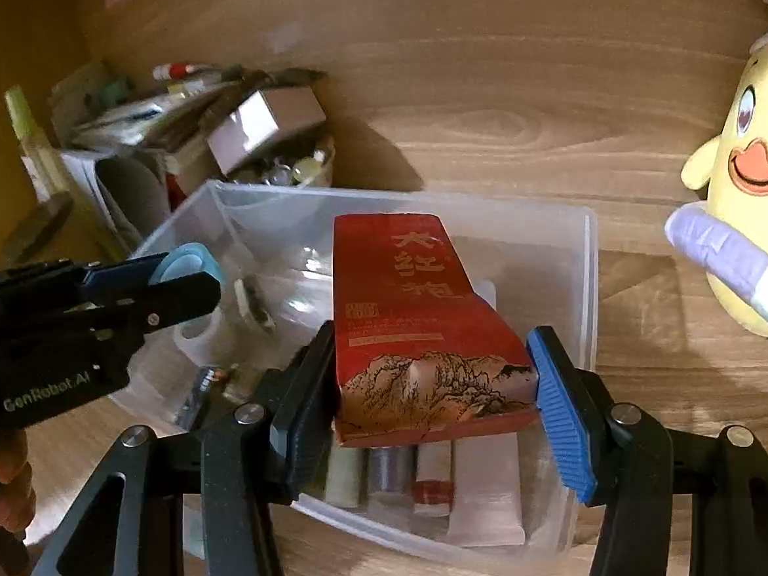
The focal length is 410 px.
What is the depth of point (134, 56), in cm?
33.1
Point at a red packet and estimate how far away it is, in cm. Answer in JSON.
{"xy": [428, 364], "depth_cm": 9.9}
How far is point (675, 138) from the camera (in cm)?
26.0
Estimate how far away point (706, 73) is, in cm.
22.1
